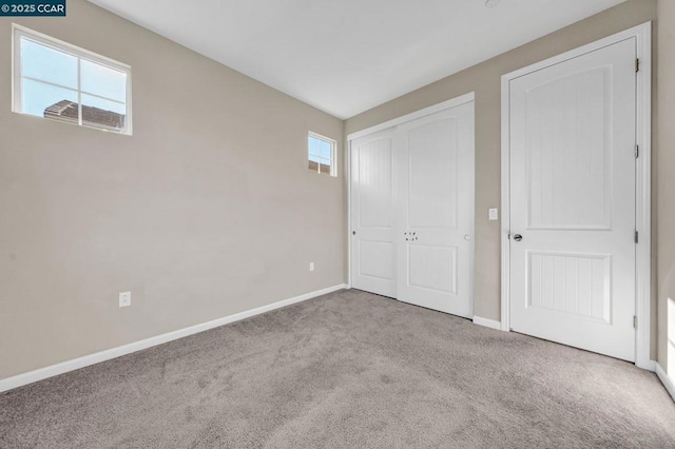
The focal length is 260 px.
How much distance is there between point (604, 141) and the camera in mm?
2023

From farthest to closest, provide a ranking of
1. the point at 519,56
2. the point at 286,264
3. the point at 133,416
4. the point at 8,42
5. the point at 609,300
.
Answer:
the point at 286,264 → the point at 519,56 → the point at 609,300 → the point at 8,42 → the point at 133,416

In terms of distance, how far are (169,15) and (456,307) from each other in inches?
154

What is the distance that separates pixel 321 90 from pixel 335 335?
2.90 m

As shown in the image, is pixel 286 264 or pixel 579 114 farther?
pixel 286 264

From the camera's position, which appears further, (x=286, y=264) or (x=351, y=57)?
(x=286, y=264)

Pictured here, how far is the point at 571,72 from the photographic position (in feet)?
7.11

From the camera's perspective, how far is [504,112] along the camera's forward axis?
2.51 m

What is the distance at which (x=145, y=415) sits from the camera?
145cm

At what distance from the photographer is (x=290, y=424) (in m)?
1.38

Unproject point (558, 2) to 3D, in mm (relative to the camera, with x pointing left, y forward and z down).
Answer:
(-1685, 1950, -1693)

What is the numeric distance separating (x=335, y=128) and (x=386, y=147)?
0.94m

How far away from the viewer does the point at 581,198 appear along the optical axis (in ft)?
6.98

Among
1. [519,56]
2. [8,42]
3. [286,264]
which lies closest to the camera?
[8,42]

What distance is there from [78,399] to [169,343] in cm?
75

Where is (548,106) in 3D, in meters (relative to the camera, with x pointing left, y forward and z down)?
(-1.88, 2.28, -1.05)

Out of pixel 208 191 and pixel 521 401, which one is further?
pixel 208 191

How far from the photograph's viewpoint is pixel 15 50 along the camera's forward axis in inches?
68.4

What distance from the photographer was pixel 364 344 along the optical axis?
2.29 meters

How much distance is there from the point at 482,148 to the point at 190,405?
3248 mm

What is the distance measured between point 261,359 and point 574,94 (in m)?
3.39

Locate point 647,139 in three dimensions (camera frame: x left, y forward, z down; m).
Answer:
(-2.24, 1.85, -0.61)

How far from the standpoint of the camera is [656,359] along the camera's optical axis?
5.98 feet
